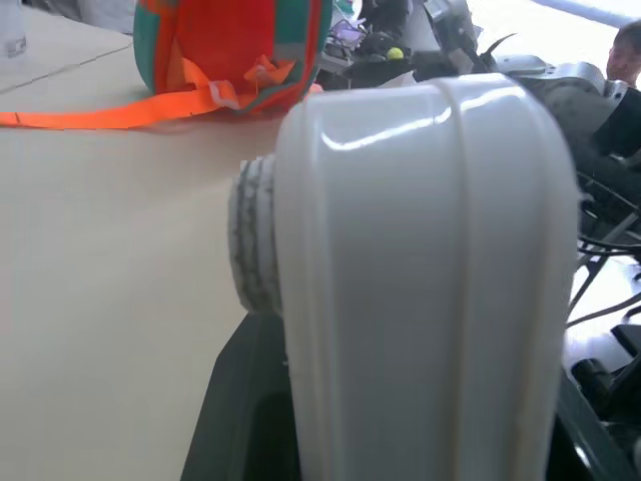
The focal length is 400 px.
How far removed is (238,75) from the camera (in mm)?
377

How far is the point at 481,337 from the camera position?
0.189ft

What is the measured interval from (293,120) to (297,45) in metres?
0.336

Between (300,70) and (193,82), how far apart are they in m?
0.102

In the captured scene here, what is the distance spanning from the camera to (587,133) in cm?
30.8

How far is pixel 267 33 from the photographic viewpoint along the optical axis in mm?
354

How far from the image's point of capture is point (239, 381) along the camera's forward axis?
0.061 meters

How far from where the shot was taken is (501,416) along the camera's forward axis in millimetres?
61

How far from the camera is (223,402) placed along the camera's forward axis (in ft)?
0.194

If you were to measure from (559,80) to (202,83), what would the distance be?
0.311 metres

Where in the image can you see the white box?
(421,271)

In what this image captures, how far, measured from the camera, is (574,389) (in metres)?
0.065

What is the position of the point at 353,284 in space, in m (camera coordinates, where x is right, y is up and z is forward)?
(0.004, -0.006, 0.055)

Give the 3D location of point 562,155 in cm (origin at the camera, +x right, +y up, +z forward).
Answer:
(3.4, 1.2, 5.5)
